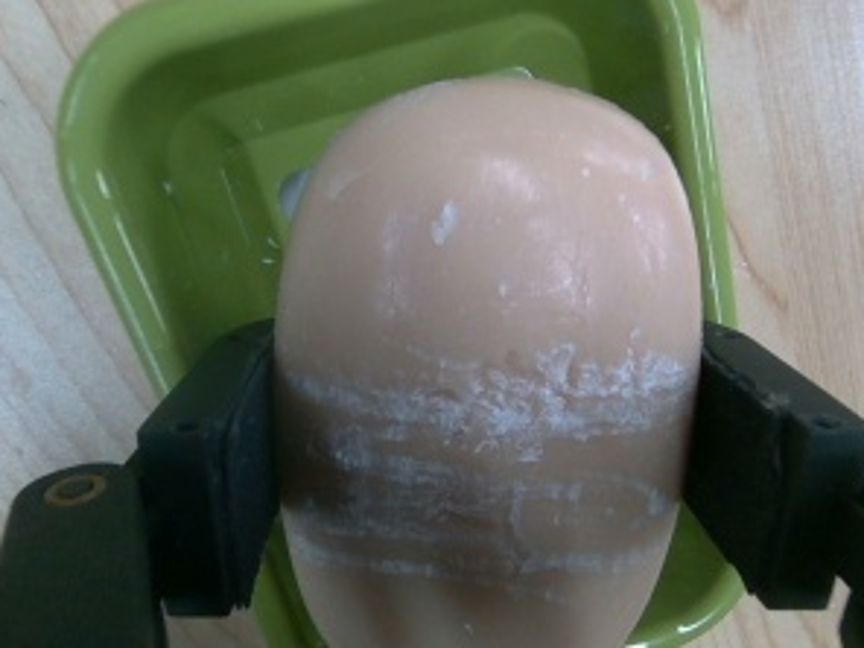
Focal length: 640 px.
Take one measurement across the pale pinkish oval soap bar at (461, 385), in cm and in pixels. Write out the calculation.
Real span ≈ 5.5 cm
Opposite edges: (275, 385), (693, 385)
Span in the image = 693 − 275 = 418 px
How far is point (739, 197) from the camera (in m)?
0.141
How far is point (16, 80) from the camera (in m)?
0.109
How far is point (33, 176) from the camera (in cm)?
11.4
